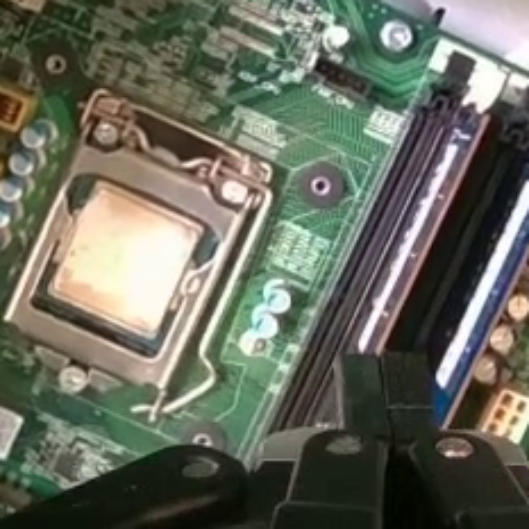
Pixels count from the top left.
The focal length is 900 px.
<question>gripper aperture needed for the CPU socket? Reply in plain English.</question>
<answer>That'd be about 51 mm.</answer>
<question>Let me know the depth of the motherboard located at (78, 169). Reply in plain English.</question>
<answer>I'd say 228 mm.</answer>
